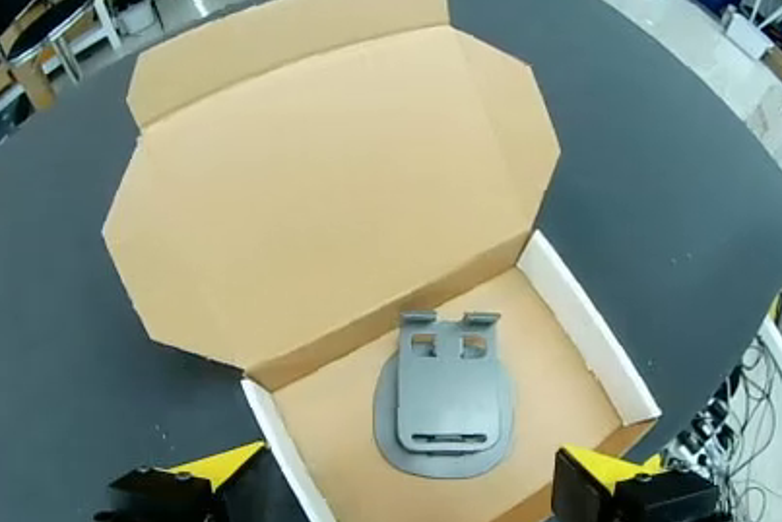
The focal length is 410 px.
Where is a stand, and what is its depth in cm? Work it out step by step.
Position in the image: (447, 404)
Edge pixels: (443, 319), (443, 478)
Apparent size = 478 - 319 = 159 px
True size ≈ 9.3 cm
Depth = focal length · true size / apparent size = 410 · 9.3 / 159 = 24.0 cm
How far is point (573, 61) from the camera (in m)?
0.389
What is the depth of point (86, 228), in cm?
27.5
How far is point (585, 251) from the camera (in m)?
0.287
